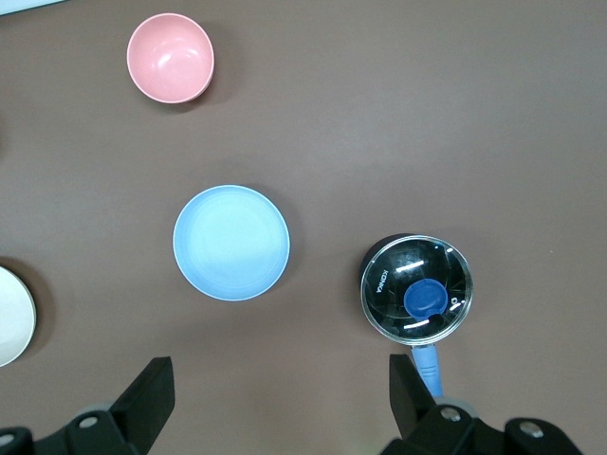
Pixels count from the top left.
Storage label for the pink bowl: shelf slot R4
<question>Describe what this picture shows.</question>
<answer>A pink bowl, a light blue plate, a small pan with a clear lid and blue handle, and a partly visible white round dish sit on a grey-brown surface, with black gripper parts at the bottom edge.</answer>
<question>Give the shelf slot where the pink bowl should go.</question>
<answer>Slot R4</answer>
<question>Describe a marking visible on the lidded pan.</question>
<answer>There is small white lettering near the left side of the pan's lid.</answer>
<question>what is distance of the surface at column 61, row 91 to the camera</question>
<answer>Around 63.0 centimeters.</answer>
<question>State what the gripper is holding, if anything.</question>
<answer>Nothing is being held</answer>
